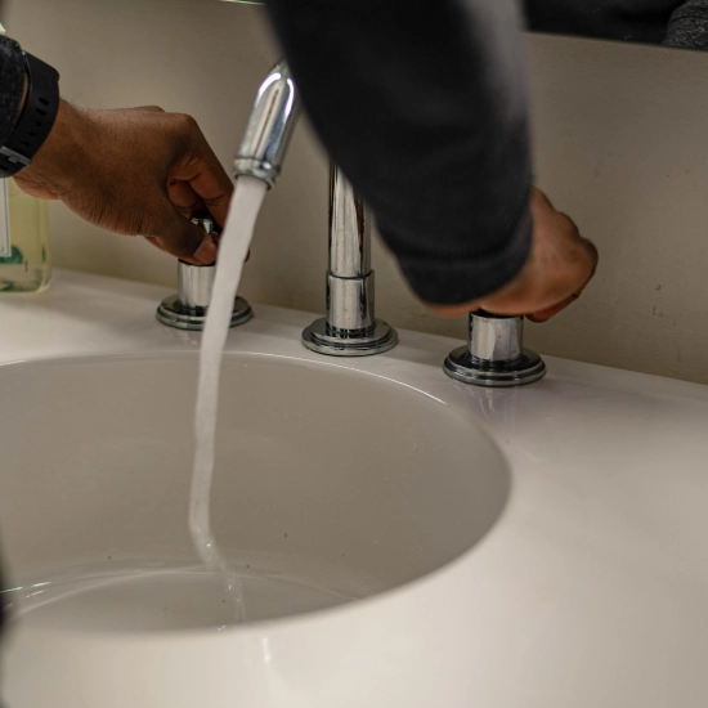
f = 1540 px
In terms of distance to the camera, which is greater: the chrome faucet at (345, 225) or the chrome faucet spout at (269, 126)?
the chrome faucet
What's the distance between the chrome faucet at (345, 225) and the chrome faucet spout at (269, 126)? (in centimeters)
approx. 18.9 centimeters
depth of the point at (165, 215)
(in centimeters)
approx. 99.8 centimeters
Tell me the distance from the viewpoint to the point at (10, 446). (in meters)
approx. 0.993 meters
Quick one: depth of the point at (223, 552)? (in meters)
approx. 1.034 meters
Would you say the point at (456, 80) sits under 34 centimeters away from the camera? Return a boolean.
false
